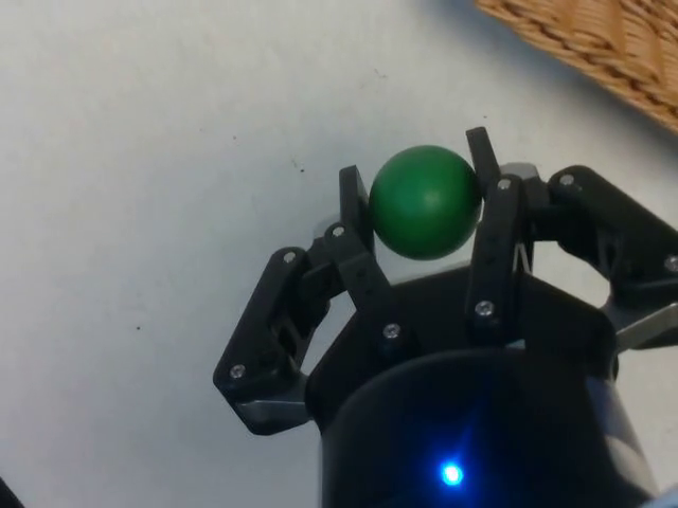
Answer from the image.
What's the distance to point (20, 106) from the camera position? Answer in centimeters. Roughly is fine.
38 cm
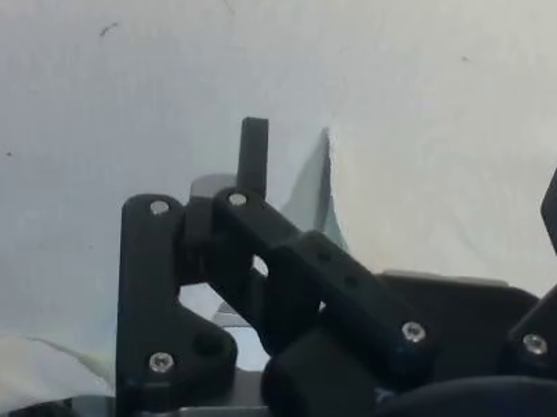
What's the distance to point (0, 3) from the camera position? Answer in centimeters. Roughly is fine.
54 cm
